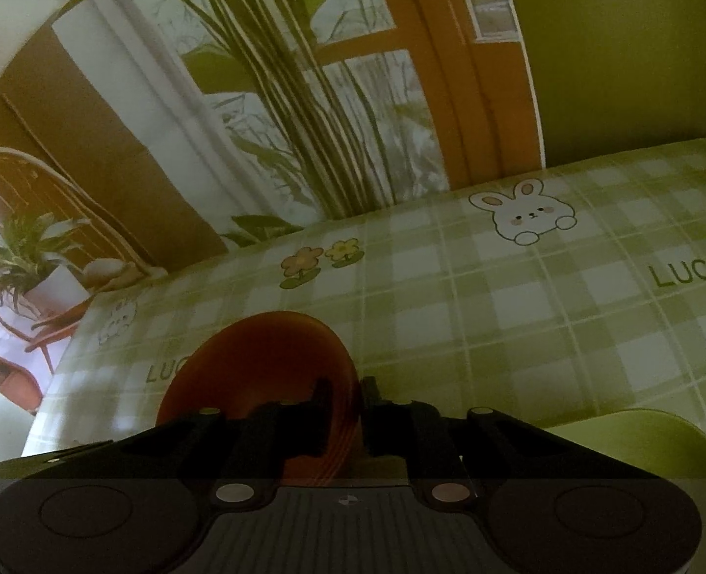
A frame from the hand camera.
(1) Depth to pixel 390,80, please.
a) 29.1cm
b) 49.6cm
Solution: a
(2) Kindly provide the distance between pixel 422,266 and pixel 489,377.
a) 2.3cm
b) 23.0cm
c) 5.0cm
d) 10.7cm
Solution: d
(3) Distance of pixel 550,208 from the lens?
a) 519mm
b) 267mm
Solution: b
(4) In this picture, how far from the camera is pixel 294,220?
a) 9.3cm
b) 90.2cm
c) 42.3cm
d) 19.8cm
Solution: c
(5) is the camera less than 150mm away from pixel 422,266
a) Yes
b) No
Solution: b
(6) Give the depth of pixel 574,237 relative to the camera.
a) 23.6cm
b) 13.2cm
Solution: a
